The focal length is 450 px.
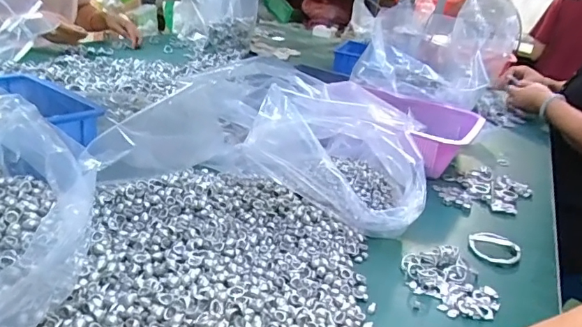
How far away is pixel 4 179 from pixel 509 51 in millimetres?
1265

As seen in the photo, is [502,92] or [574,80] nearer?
[574,80]

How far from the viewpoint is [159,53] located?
1300 millimetres

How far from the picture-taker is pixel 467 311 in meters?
0.449

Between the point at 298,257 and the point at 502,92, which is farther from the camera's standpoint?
the point at 502,92

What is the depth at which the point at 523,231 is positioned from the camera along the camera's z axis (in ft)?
1.994

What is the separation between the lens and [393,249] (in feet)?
1.764

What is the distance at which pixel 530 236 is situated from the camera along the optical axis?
0.593 meters

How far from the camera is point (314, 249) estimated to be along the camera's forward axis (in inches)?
19.37

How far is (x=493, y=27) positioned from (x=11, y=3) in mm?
1127

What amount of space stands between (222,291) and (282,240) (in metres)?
0.124

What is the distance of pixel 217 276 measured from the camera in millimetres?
421

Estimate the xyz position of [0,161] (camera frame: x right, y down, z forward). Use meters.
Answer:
(-0.298, -0.002, 0.463)

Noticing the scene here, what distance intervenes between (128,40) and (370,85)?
2.386ft

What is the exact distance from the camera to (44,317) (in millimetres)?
330

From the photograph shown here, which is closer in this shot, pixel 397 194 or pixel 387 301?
pixel 387 301

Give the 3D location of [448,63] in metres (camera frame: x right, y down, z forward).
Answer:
(0.454, -0.288, 1.313)

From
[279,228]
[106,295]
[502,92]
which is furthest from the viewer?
[502,92]

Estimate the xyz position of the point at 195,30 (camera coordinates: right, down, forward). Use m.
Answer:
(-0.309, -0.429, 1.461)

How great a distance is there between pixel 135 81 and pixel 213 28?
459 mm

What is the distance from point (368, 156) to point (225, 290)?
0.341m

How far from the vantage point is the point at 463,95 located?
32.61 inches

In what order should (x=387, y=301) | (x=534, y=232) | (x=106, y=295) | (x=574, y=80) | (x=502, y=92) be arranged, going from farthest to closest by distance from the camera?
(x=502, y=92)
(x=574, y=80)
(x=534, y=232)
(x=387, y=301)
(x=106, y=295)
